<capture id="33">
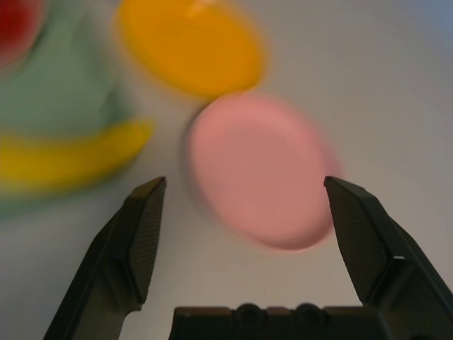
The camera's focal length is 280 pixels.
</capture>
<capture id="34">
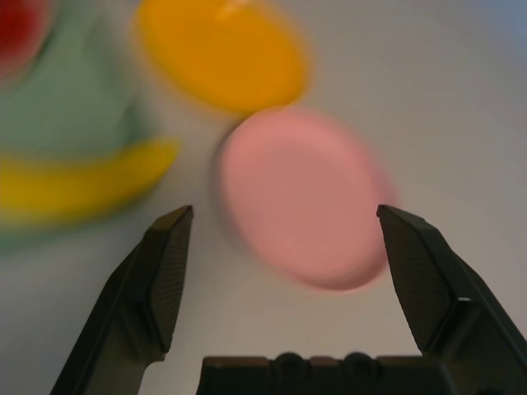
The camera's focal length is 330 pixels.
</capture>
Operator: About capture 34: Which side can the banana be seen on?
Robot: left
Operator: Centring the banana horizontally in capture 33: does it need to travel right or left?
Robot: right
